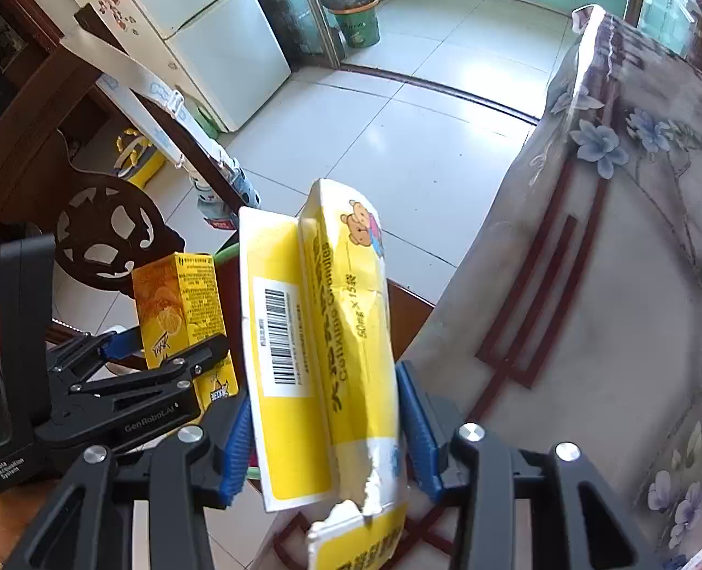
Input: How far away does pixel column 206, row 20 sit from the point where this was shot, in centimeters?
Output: Pixel column 206, row 20 sits about 93.8 cm away.
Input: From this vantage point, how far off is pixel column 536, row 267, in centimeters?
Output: Approximately 19.4 cm.
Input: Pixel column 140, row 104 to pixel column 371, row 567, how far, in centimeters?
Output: I'd say 52.2 cm.
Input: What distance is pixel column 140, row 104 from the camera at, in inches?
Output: The depth is 13.6 in.
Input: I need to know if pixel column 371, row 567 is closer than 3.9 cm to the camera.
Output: No
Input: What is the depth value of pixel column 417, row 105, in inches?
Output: Its depth is about 49.0 in.
